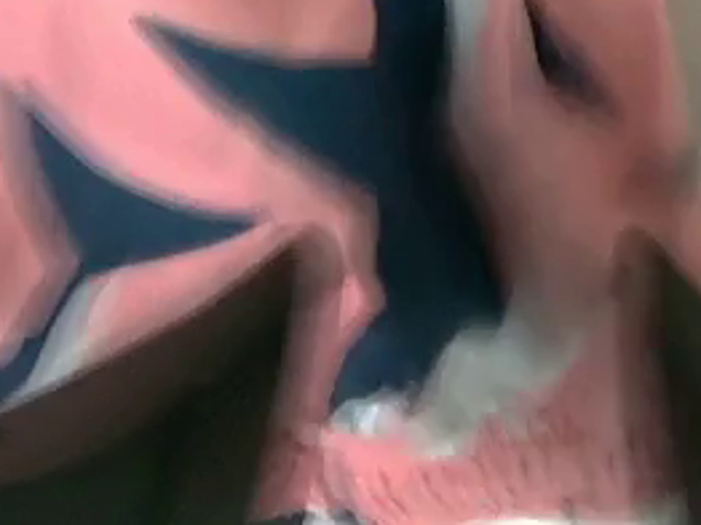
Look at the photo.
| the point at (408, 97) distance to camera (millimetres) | 161 |
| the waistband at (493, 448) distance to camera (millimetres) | 181 |
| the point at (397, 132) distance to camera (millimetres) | 163 |
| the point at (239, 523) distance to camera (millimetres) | 102 |
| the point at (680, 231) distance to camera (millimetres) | 178 |
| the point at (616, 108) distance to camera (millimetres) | 153 |
